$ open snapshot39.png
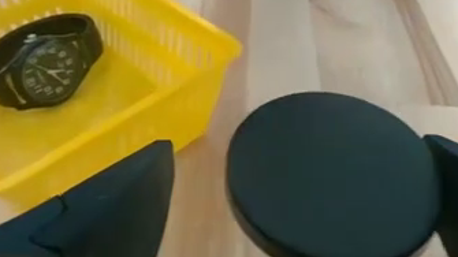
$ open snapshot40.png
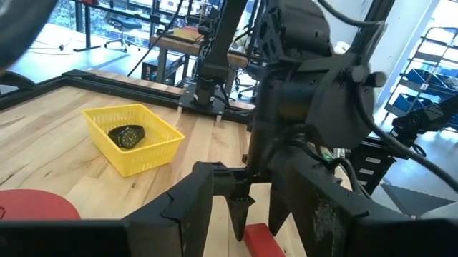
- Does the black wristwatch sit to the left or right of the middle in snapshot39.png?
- Left.
